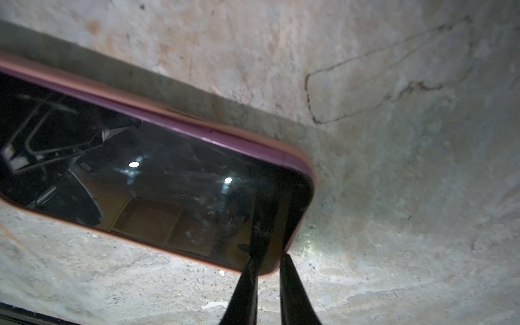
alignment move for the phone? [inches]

1.4 left; 1.7 up

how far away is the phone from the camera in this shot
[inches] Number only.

3.1

